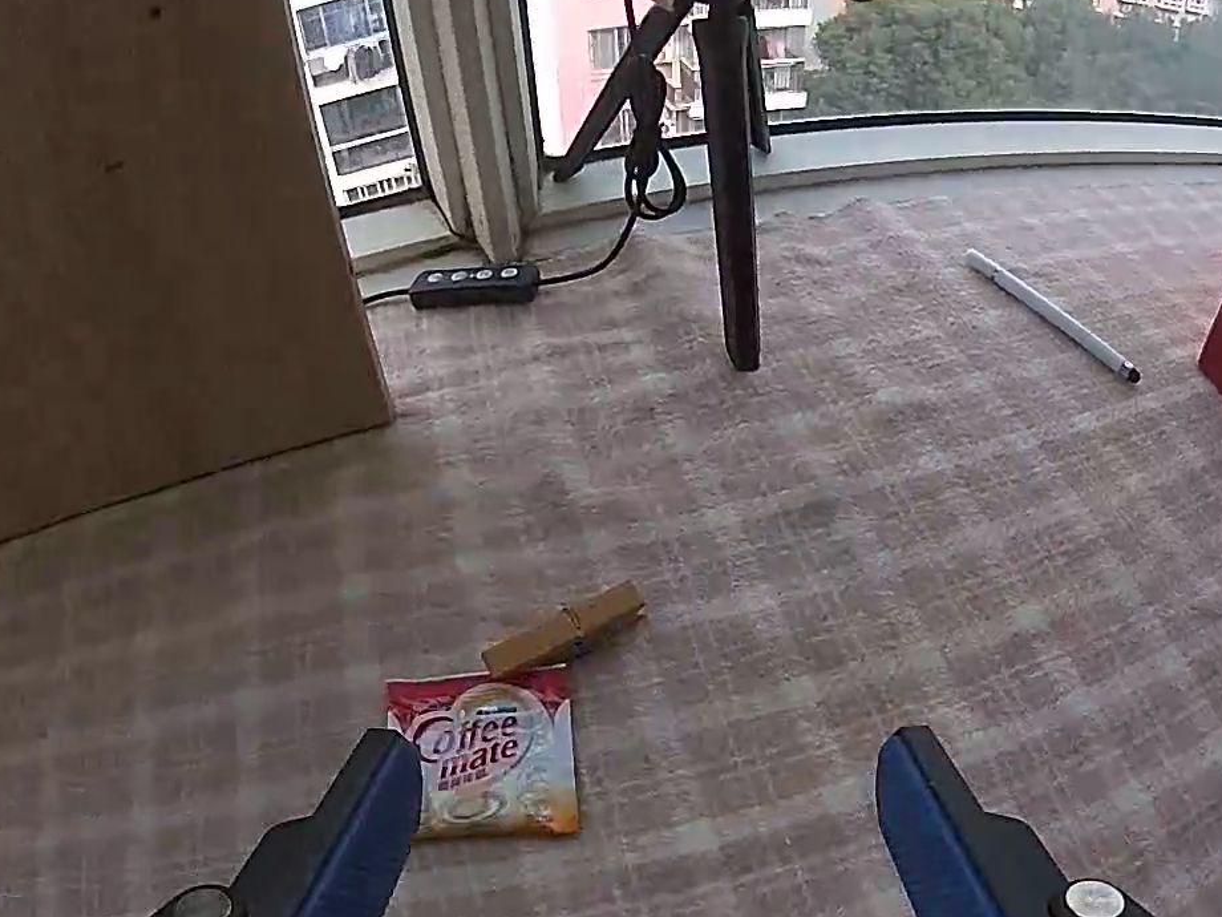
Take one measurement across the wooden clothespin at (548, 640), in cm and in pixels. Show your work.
Actual size ≈ 5.8 cm
Opposite edges: (489, 670), (639, 595)
Size in pixels = √((639 − 489)² + (670 − 595)²) = 168 px
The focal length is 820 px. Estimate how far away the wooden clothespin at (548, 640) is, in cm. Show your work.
Depth = focal length × actual size ÷ size in pixels = 820 × 5.8 ÷ 168 = 28.3 cm
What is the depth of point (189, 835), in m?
0.237
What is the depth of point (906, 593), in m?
0.290
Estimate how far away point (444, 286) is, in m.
0.403
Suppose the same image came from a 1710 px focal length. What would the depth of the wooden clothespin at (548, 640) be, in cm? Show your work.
Depth = focal length × actual size ÷ size in pixels = 1710 × 5.8 ÷ 168 = 59.0 cm
